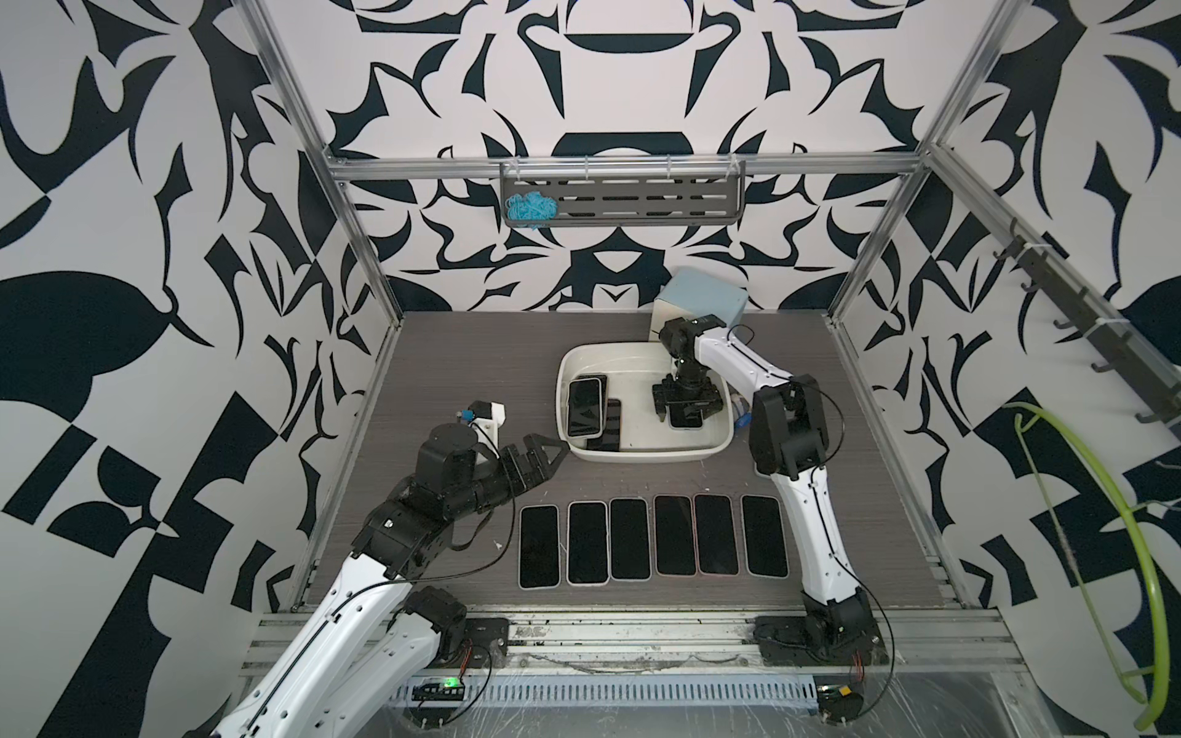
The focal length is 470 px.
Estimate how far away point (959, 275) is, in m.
0.858
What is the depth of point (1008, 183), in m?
0.758
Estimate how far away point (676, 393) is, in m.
0.934
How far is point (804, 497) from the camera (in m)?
0.653
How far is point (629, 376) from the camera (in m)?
1.100
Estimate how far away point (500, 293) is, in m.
1.215
